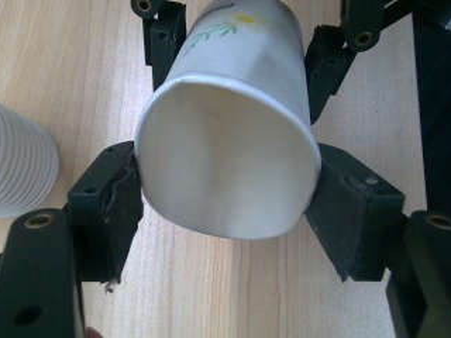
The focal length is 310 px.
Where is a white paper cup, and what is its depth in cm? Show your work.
Pixel: (229, 158)
Edges: (141, 119), (309, 119)
Span in pixels = 309 − 141 = 168 px
Actual span ≈ 4.6 cm
Distance = focal length × actual span / span in pixels = 310 × 4.6 / 168 = 8.5 cm
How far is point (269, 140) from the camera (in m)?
0.084
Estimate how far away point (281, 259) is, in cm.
18.9
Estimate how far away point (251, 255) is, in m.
0.192
